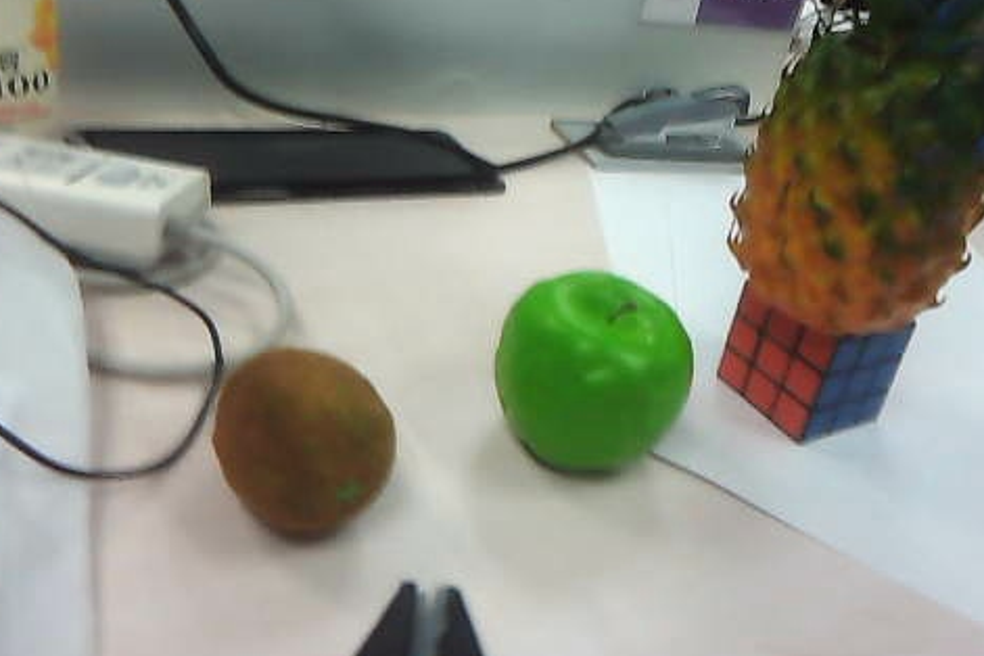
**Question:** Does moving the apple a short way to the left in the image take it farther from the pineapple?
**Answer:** Yes

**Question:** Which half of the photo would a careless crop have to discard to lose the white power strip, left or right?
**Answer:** Left

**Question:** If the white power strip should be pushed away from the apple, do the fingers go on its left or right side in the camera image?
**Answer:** Right

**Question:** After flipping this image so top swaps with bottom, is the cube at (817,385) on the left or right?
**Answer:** Right

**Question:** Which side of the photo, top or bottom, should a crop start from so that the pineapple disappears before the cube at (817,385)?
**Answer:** Top

